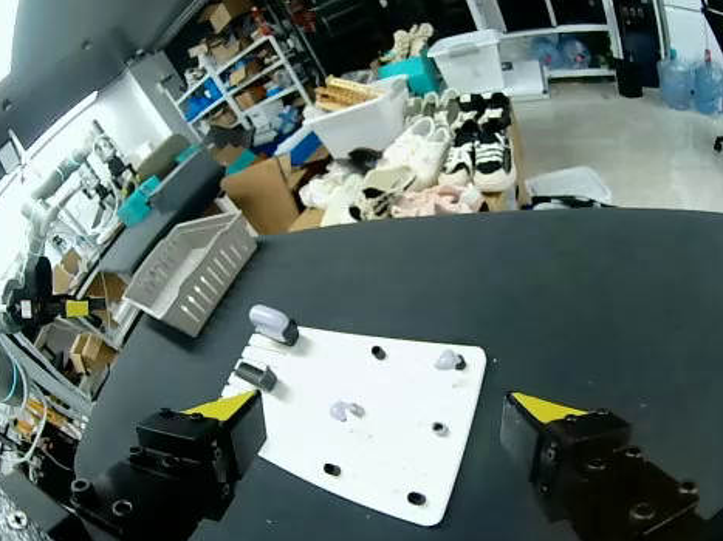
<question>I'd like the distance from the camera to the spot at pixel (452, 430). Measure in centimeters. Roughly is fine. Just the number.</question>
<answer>23</answer>
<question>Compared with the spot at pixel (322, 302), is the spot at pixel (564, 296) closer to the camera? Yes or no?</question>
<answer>yes</answer>
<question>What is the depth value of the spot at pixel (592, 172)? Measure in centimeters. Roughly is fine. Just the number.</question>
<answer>131</answer>
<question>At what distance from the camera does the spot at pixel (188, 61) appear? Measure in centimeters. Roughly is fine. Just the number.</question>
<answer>371</answer>
